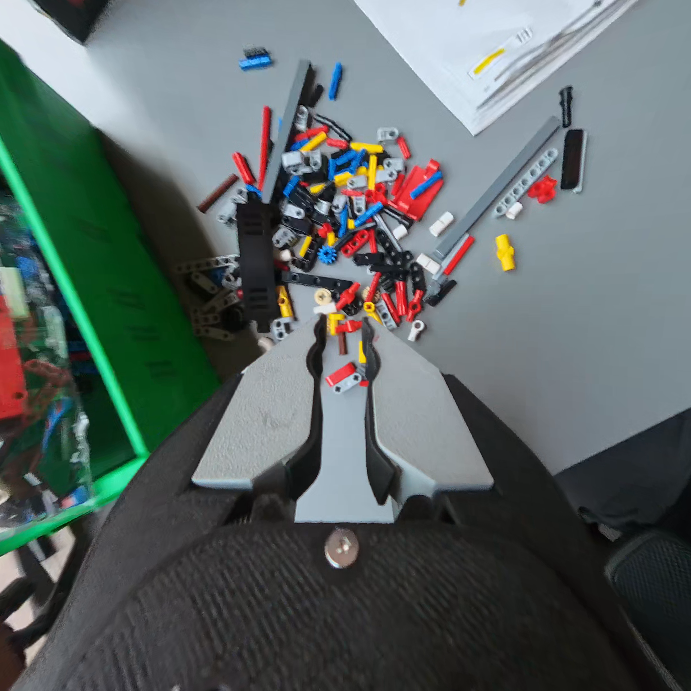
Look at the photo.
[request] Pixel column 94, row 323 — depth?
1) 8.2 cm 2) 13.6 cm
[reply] 2)
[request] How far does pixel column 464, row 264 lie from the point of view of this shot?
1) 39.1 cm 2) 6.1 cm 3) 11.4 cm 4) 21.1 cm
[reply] 4)
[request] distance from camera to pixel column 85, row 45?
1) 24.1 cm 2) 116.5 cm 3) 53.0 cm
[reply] 1)
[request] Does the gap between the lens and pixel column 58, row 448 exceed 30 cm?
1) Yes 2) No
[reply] 2)
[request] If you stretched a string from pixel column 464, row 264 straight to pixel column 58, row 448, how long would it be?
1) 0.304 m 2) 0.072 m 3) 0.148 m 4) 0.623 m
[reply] 1)
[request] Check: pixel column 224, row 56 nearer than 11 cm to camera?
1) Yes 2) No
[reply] 2)
